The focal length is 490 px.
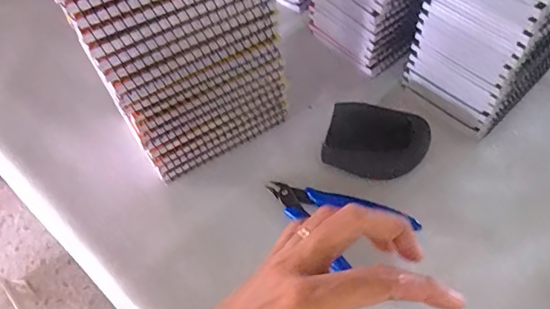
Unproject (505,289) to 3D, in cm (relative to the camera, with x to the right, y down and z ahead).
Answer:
(17.1, 10.0, 36.5)

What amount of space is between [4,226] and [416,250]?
125.5cm

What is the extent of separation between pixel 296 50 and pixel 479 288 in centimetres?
27.8

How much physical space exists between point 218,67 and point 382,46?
18.0cm

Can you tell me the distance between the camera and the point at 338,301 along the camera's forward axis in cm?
23.8

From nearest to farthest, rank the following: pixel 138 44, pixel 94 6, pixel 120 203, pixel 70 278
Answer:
pixel 94 6
pixel 138 44
pixel 120 203
pixel 70 278

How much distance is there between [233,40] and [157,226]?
166 millimetres

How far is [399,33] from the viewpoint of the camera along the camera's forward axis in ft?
1.524

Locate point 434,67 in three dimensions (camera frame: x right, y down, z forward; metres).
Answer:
(0.141, -0.077, 0.437)

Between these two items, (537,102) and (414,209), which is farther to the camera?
(537,102)

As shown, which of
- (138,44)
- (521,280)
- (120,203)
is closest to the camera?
(138,44)

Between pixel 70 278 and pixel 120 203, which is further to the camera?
pixel 70 278

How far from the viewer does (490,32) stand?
1.303 ft

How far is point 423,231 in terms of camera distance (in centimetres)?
38.8

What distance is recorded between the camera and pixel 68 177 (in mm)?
449

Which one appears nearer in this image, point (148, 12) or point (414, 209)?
point (148, 12)

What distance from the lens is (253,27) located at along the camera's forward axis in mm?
354

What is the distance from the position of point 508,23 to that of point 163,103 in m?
0.274

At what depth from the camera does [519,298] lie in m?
0.361

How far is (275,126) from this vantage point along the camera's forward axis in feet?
1.495

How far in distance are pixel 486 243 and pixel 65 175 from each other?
0.366m

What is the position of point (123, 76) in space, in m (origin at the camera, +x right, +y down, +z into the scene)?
(-0.100, -0.051, 0.324)

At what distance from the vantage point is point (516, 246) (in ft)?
1.268
